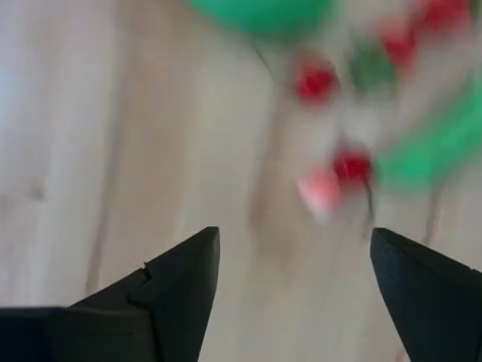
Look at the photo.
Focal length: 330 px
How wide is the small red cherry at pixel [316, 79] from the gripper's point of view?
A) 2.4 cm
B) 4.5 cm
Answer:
A)
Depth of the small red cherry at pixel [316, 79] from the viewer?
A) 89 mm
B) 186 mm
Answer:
B)
